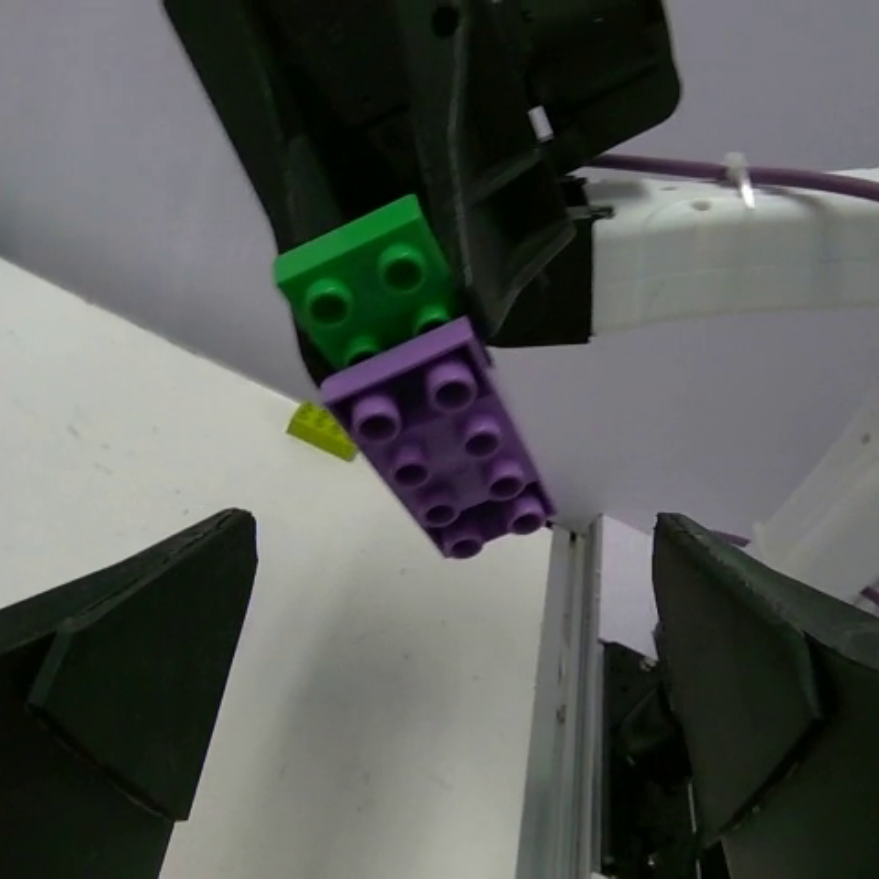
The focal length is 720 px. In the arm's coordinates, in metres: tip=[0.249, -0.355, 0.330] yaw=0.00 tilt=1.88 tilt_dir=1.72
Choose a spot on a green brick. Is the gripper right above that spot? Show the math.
Green brick: pixel (368, 284)
Going straight down, the gripper lands: below the image
Gap right in the image ≈ -0.033 m
Gap up in the image ≈ 0.019 m
Image right, in the arm's axes = (cos(yaw), sin(yaw)) = (cos(0.00), sin(0.00)) = (1.000, 0.000)
Image up, in the arm's axes = (-sin(yaw), cos(yaw)) = (0.000, 1.000)
Move = gap right × image right + gap up × image up = -0.033 × (1.000, 0.000) + 0.019 × (0.000, 1.000) = (-0.033, 0.019) m
Target = tip + move = (0.249, -0.355) + (-0.033, 0.019) = (0.216, -0.336) m
Length of the move = √((-0.033)² + 0.019²) = 0.038 m
Lined up (within 0.02 m)? 0.038 ≥ 0.02, so no
